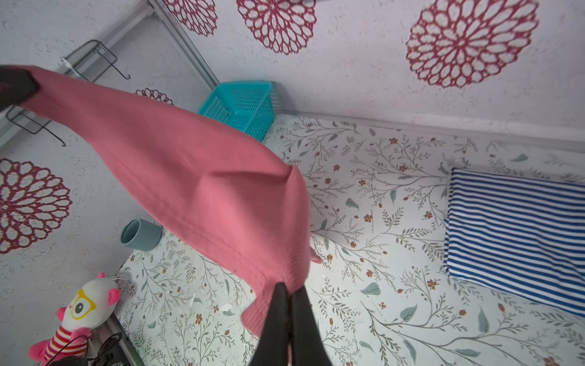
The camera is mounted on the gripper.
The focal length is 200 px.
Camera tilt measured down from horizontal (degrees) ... 53
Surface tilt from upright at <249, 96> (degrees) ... 5
